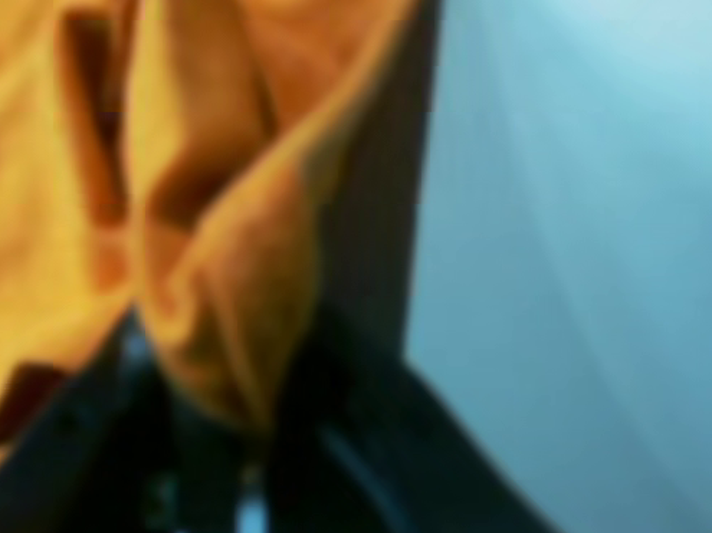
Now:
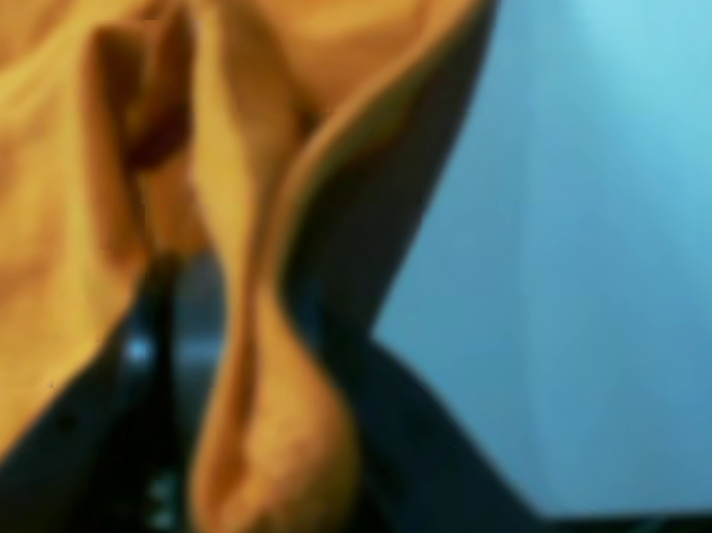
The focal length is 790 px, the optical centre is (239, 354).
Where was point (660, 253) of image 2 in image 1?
out of view
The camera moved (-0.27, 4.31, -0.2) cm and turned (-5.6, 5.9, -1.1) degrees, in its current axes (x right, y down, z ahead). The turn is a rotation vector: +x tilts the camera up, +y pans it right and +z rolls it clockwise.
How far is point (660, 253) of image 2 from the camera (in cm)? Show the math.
In image 1: out of view, so can't triangulate
Depth ≈ 12.3 cm
